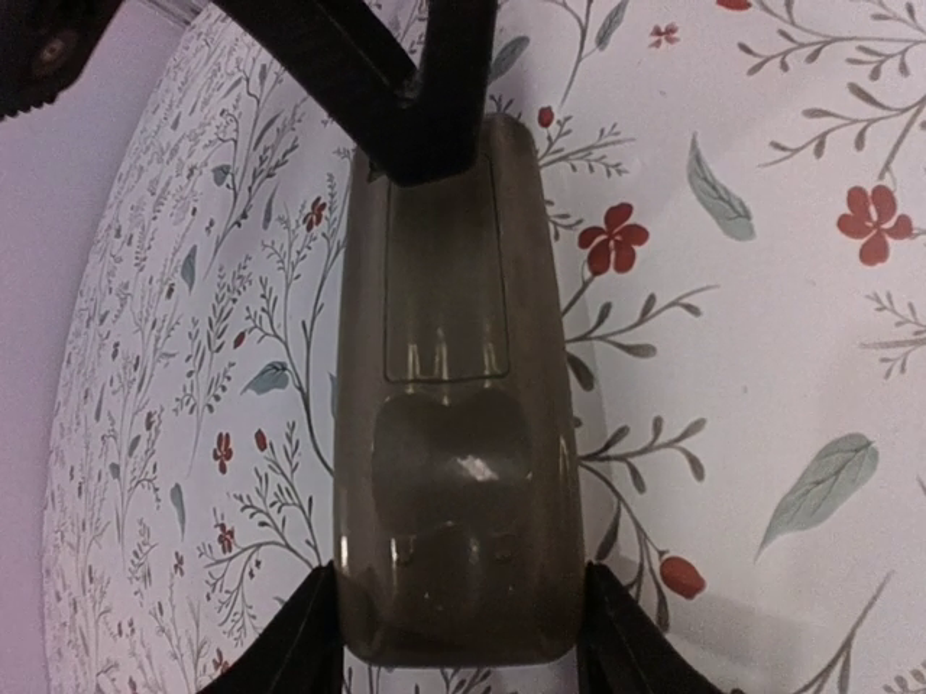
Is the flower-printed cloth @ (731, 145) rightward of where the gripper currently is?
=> yep
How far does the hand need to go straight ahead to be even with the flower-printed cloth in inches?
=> 1.9 inches
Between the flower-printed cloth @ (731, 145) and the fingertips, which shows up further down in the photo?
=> the fingertips
